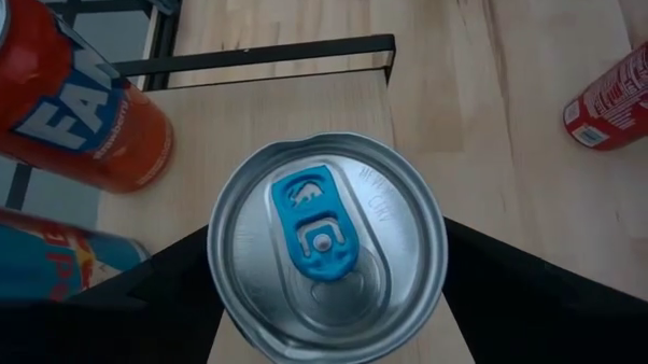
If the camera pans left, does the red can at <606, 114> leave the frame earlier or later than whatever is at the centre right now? earlier
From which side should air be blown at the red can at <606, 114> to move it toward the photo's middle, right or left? right
